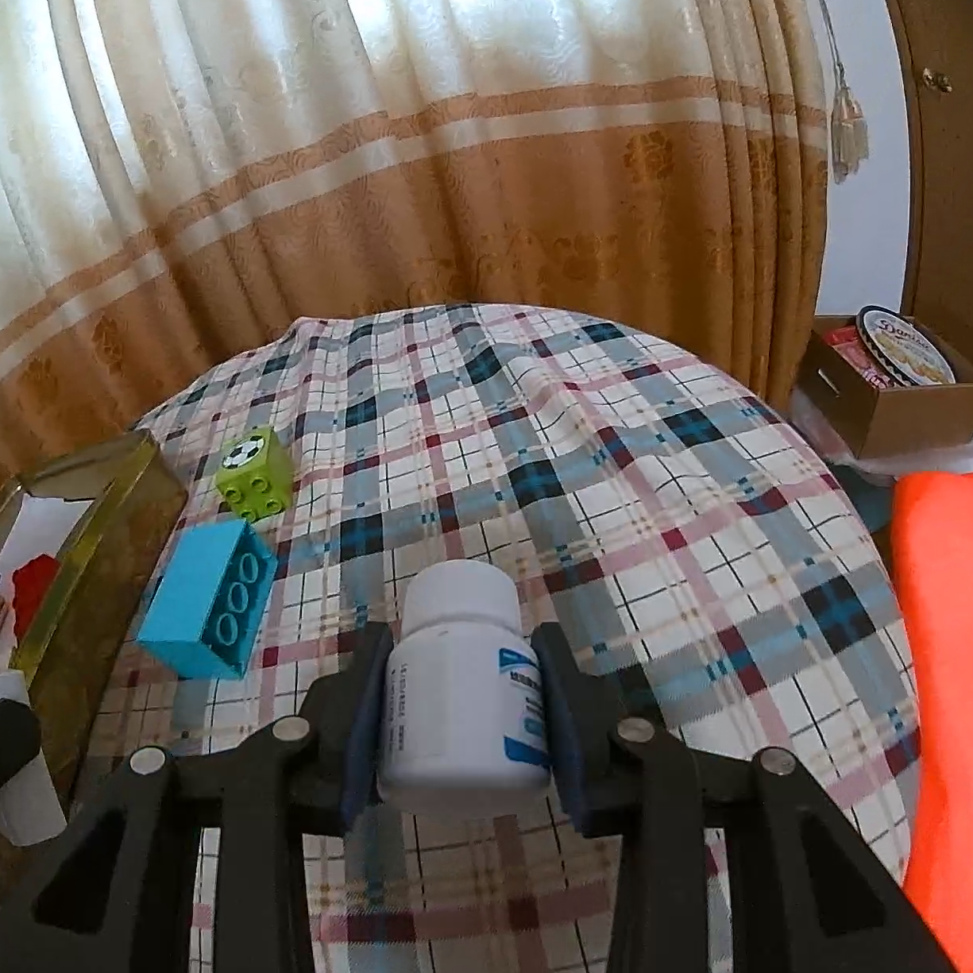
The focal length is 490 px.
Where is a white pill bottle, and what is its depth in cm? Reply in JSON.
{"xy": [463, 710], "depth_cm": 8.6}
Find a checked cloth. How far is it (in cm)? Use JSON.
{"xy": [653, 509], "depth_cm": 17.8}
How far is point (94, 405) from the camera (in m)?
0.629
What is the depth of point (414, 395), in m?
0.292
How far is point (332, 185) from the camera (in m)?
0.440
